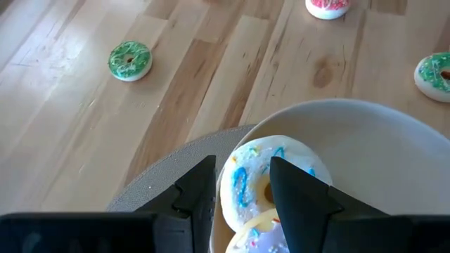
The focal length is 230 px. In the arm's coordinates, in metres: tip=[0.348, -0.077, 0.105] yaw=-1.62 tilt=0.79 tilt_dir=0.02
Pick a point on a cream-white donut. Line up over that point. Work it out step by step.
Cream-white donut: at (254, 175)
Going straight down, the gripper lands at: (247, 188)
Gap right in the image ≈ 0.006 m
Gap up in the image ≈ 0.008 m
Image right, in the arm's axes = (cos(yaw), sin(yaw)) = (cos(-1.62), sin(-1.62)) = (-0.049, -0.999)
Image up, in the arm's axes = (-sin(yaw), cos(yaw)) = (0.999, -0.049)
Move = gap right × image right + gap up × image up = 0.006 × (-0.049, -0.999) + 0.008 × (0.999, -0.049) = (0.008, -0.006) m
Goal = tip + move = (0.348, -0.077) + (0.008, -0.006) = (0.356, -0.083) m
Length of the move = √(0.008² + (-0.006)²) = 0.010 m
Lined up before moving (within 0.02 m)? 0.010 < 0.02, so yes
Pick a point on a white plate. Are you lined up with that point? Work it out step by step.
White plate: at (380, 140)
Going straight down, the gripper lands at: (247, 188)
Gap right in the image ≈ 0.113 m
Gap up in the image ≈ 0.042 m
Image right, in the arm's axes = (cos(yaw), sin(yaw)) = (cos(-1.62), sin(-1.62)) = (-0.049, -0.999)
Image up, in the arm's axes = (-sin(yaw), cos(yaw)) = (0.999, -0.049)
Move = gap right × image right + gap up × image up = 0.113 × (-0.049, -0.999) + 0.042 × (0.999, -0.049) = (0.036, -0.115) m
Goal = tip + move = (0.348, -0.077) + (0.036, -0.115) = (0.384, -0.192) m
Length of the move = √(0.036² + (-0.115)²) = 0.121 m
Lined up (within 0.02 m)? 0.121 ≥ 0.02, so no
